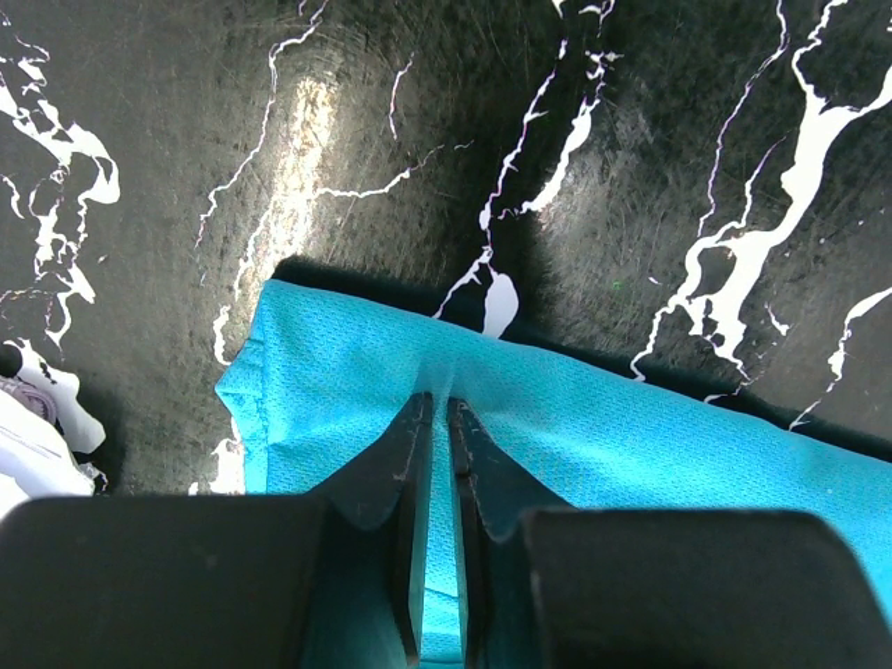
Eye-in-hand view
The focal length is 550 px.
how far the teal cloth at (329, 363) from gripper fingers
Answer in a sentence.
Answer: Distance is 3.3 cm.
